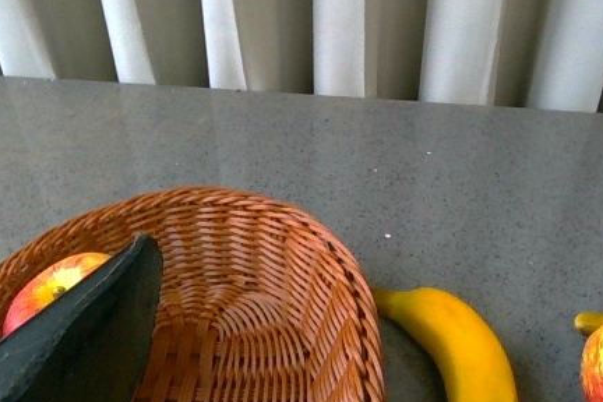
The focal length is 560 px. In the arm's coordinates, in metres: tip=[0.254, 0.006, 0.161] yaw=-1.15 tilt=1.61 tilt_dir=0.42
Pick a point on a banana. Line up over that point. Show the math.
Banana: at (471, 373)
Spot straight below the gripper: below the image
Gap right in the image: about 0.078 m
Gap up in the image: about 0.140 m
Image right, in the arm's axes = (cos(yaw), sin(yaw)) = (cos(-1.15), sin(-1.15)) = (0.408, -0.913)
Image up, in the arm's axes = (-sin(yaw), cos(yaw)) = (0.913, 0.408)
Move = gap right * image right + gap up * image up = 0.078 * (0.408, -0.913) + 0.140 * (0.913, 0.408) = (0.160, -0.014) m
New position = tip + move = (0.254, 0.006) + (0.160, -0.014) = (0.414, -0.008) m
Distance to move = sqrt(0.160^2 + (-0.014)^2) = 0.161 m
Already lined up (within 0.02 m)? 0.161 >= 0.02, so no
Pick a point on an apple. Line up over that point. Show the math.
Apple: at (50, 285)
Spot straight below the gripper: below the image
Gap right in the image: about -0.160 m
Gap up in the image: about 0.154 m
Image right, in the arm's axes = (cos(yaw), sin(yaw)) = (cos(-1.15), sin(-1.15)) = (0.408, -0.913)
Image up, in the arm's axes = (-sin(yaw), cos(yaw)) = (0.913, 0.408)
Move = gap right * image right + gap up * image up = -0.160 * (0.408, -0.913) + 0.154 * (0.913, 0.408) = (0.075, 0.209) m
New position = tip + move = (0.254, 0.006) + (0.075, 0.209) = (0.329, 0.215) m
Distance to move = sqrt(0.075^2 + 0.209^2) = 0.222 m
Already lined up (within 0.02 m)? 0.222 >= 0.02, so no
